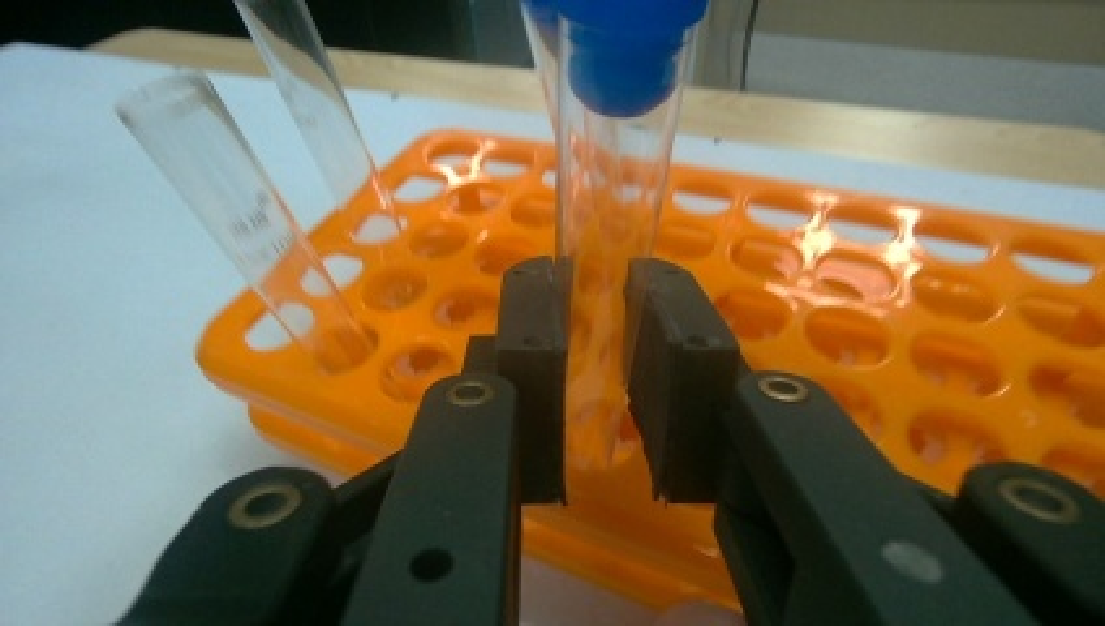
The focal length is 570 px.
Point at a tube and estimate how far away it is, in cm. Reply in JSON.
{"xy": [173, 116], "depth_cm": 9.2}
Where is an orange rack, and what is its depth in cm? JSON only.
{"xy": [918, 303], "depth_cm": 14.0}
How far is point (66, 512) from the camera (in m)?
0.168
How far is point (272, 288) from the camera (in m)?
0.117
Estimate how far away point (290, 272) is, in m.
0.116
